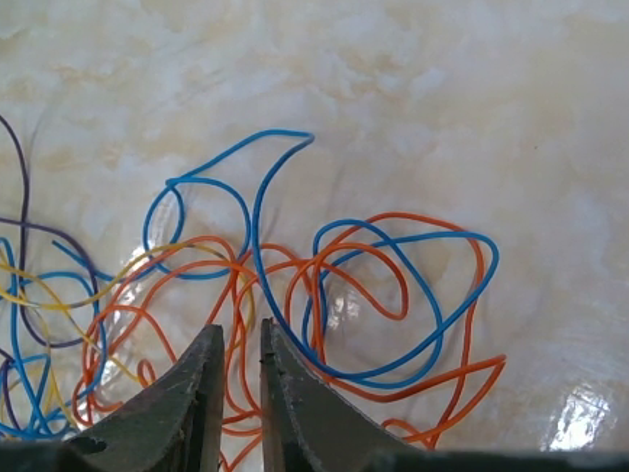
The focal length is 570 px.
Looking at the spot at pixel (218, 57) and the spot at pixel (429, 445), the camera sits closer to the spot at pixel (429, 445).
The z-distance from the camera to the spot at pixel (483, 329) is 19.7 cm.
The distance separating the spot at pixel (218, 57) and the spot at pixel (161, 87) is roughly 2.7 cm.
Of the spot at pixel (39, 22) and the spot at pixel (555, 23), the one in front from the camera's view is the spot at pixel (555, 23).
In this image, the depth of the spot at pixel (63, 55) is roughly 24.7 cm.
